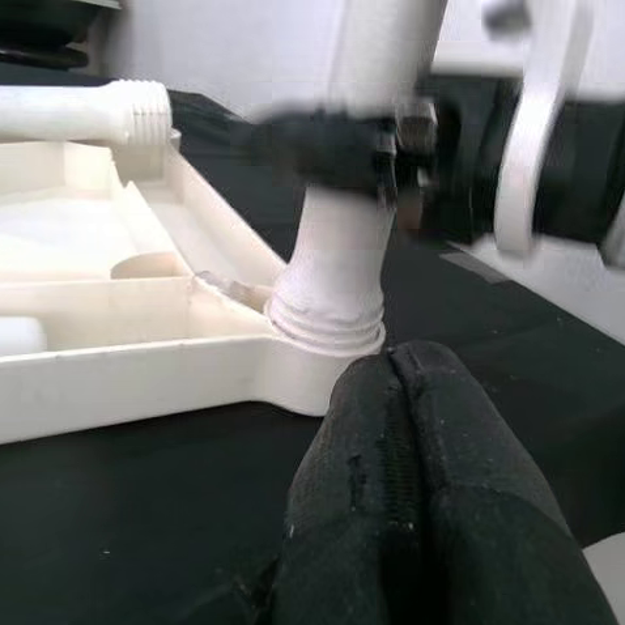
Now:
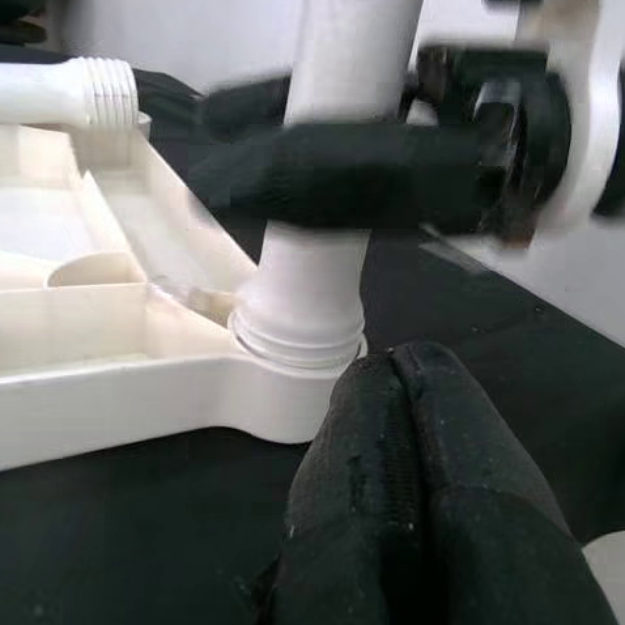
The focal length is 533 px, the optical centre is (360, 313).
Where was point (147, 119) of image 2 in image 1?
[177, 134]
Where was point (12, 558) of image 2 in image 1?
[69, 512]
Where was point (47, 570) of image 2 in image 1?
[99, 524]
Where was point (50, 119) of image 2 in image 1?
[93, 136]
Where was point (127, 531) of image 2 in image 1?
[167, 494]
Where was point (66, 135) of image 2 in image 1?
[107, 150]
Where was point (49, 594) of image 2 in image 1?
[101, 543]
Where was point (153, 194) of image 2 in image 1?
[187, 203]
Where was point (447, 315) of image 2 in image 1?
[463, 319]
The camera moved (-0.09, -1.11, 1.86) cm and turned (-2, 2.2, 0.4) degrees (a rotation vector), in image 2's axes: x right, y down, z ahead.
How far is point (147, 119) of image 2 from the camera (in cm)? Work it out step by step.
Same point in image 1: (177, 134)
Lens distortion: small
Without the rotation = (177, 134) rotated by (2, -2.2, -0.4) degrees = (150, 112)
Disparity in y = 112 - 119 = -7 px, too small to triangulate
Estimated depth ≈ 39.2 cm
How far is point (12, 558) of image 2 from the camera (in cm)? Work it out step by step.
Same point in image 1: (69, 512)
Lens distortion: small
Without the rotation = (69, 512) rotated by (2, -2.2, -0.4) degrees = (47, 497)
Disparity in y = 497 - 558 = -61 px
Pixels from centre = 497 - 313 = 184 px
Depth = (focal length × move down - pixels from centre × move ahead) / disparity = (533 × (-1.11) - 184 × 1.86) / (-61) = (-591.63 - 342.24) / (-61) = -933.87 / (-61) = 15.3 cm
